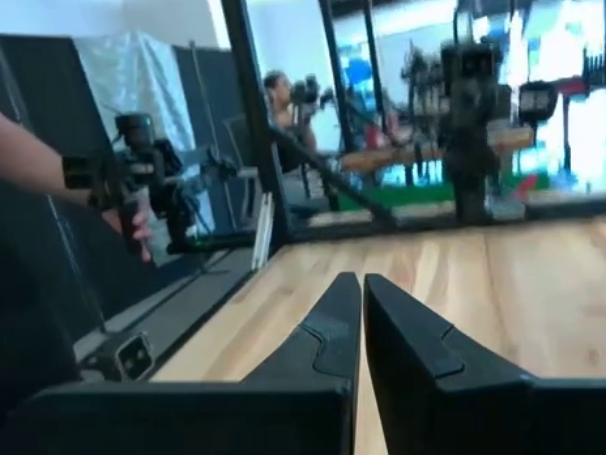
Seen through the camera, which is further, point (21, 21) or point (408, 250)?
point (21, 21)

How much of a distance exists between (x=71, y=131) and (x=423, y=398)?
9.851 feet

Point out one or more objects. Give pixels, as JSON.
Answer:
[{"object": "person", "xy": [7, 137]}]

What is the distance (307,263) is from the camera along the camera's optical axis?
73.6cm

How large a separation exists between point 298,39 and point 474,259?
360.4 cm

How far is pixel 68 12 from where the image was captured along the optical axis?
10.135 ft

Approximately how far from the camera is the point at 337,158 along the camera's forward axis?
6.654ft

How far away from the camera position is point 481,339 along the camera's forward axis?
423 millimetres

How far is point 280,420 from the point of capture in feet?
0.113

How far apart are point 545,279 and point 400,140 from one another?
158.8 centimetres

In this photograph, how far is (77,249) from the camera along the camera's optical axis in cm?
269.8

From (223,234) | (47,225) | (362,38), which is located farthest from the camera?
(362,38)

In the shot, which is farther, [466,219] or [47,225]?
[47,225]

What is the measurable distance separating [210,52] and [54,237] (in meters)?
1.940

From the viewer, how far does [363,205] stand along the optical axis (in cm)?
77.5

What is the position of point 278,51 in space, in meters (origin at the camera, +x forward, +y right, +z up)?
(3.845, -0.212, 1.589)

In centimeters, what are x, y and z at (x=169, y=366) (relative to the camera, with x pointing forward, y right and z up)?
(50.5, -15.5, -16.2)

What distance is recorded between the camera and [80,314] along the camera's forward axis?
269.9cm
